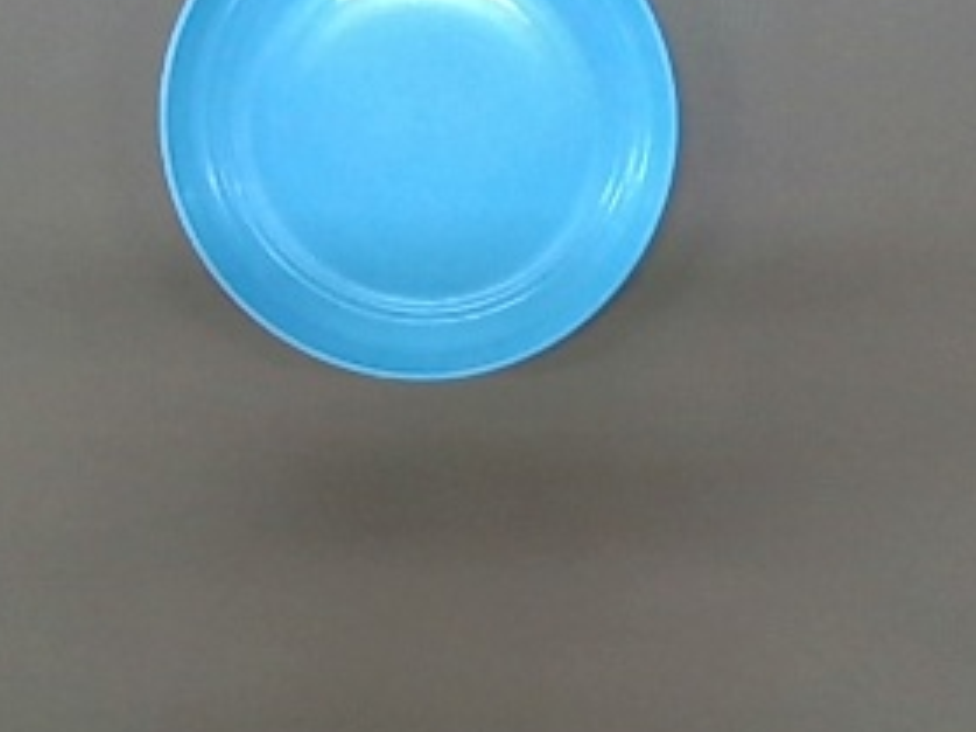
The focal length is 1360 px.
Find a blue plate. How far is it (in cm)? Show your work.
Location: (421, 113)
Opposite edges: (162, 119), (676, 119)
Size in pixels = 676 − 162 = 514 px
Physical size ≈ 19.7 cm
Distance = focal length × physical size / size in pixels = 1360 × 19.7 / 514 = 52.1 cm
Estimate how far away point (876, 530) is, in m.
0.575
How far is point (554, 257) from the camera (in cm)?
54.3
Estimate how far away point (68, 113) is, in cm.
54.3
